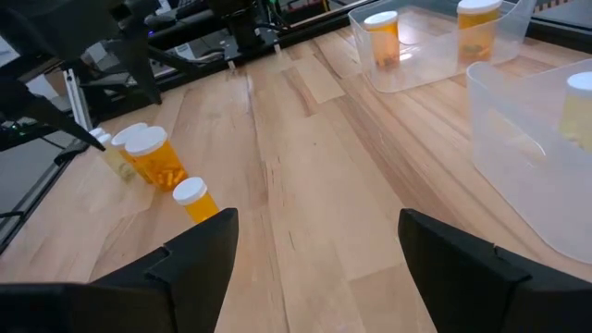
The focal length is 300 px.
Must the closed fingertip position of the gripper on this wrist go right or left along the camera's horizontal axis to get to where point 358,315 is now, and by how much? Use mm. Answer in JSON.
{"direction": "right", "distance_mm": 29}

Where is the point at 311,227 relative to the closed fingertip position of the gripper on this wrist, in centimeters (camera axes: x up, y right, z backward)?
(-3.1, 0.3, -14.5)

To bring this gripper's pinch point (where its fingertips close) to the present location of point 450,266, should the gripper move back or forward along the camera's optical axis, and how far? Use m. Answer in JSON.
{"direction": "back", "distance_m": 0.031}

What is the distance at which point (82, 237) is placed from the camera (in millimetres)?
337

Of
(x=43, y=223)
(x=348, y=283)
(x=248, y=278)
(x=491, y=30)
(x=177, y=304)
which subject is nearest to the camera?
(x=177, y=304)

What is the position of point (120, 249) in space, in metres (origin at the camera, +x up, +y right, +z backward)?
(-0.082, -0.176, -0.302)

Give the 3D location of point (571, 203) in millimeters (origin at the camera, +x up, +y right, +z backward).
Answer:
(-19, 146, -158)

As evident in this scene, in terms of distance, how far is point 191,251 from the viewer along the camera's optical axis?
2.82 inches

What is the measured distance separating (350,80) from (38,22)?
363mm

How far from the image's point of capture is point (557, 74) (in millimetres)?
222

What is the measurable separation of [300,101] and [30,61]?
0.303 metres

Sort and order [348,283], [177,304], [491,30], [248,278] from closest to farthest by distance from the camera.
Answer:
1. [177,304]
2. [348,283]
3. [248,278]
4. [491,30]

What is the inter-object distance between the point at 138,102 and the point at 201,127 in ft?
0.818

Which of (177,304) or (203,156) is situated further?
(203,156)

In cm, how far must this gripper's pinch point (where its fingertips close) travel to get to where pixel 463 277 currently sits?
4.8

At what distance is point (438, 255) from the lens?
0.083m

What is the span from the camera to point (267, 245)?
25.3 cm

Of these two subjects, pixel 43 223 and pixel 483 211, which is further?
pixel 43 223

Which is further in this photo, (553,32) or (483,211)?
(553,32)

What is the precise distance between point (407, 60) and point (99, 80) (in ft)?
1.974

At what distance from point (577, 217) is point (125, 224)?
38.4cm

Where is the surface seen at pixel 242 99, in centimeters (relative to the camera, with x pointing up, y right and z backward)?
(11.6, -8.9, -51.1)

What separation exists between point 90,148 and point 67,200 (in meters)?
0.162

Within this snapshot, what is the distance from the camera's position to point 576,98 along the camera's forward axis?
197mm

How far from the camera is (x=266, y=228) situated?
0.269 metres

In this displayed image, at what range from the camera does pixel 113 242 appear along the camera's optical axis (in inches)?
12.34

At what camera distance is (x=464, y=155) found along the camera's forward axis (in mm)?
267
